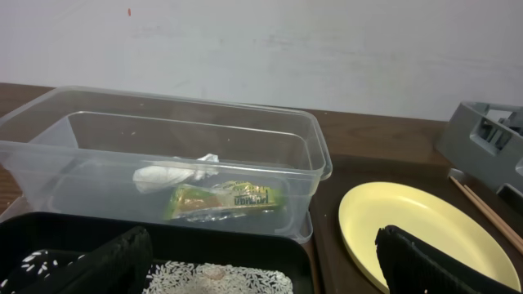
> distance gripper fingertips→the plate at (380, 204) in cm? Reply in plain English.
I'd put it at 31.1 cm.
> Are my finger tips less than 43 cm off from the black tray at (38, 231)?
Yes
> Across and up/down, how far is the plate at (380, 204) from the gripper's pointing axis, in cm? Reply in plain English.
The in-plane displacement from the gripper axis to the plate at (380, 204) amounts to 15.9 cm to the right and 15.6 cm down.
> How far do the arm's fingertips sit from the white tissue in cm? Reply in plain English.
18.5 cm, roughly.
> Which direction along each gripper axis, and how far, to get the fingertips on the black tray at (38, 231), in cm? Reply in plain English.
Move 20.4 cm to the left, 10.2 cm down and 10.9 cm forward.
